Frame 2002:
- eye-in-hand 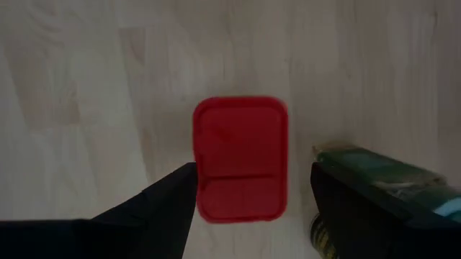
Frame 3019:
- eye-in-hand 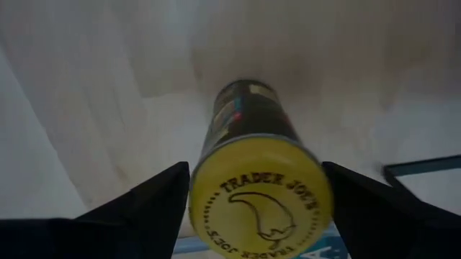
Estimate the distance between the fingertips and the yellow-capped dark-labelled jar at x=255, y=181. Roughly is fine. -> 4cm from the fingertips.
